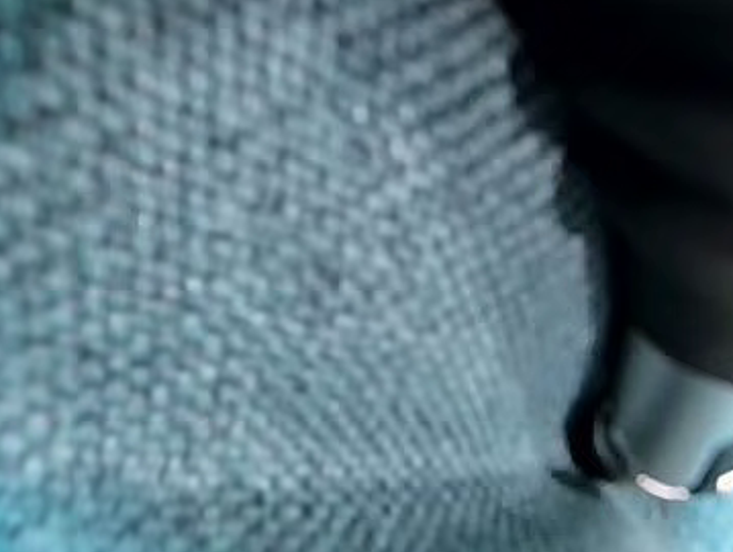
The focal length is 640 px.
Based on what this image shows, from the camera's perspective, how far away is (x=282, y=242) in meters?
0.08

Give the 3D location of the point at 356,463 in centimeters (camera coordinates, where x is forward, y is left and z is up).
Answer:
(8.6, 0.1, -2.5)

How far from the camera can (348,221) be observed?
0.08 metres

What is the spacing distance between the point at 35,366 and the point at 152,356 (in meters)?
0.01

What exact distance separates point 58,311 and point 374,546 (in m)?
0.05

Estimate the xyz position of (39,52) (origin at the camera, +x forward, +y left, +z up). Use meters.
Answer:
(0.070, 0.031, 0.022)

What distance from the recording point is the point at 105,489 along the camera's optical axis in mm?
82

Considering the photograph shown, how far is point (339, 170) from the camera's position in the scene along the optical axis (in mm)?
78

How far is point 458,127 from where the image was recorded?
7.8cm

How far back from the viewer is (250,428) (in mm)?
83

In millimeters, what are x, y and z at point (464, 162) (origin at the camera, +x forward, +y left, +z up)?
(79, -12, 14)

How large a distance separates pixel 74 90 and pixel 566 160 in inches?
2.17

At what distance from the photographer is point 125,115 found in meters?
0.07

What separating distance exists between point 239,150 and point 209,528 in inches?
1.80

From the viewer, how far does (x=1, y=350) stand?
0.08m

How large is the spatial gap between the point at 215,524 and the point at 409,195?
47 mm

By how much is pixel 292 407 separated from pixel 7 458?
31 millimetres

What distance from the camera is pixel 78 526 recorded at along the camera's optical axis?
0.262 ft
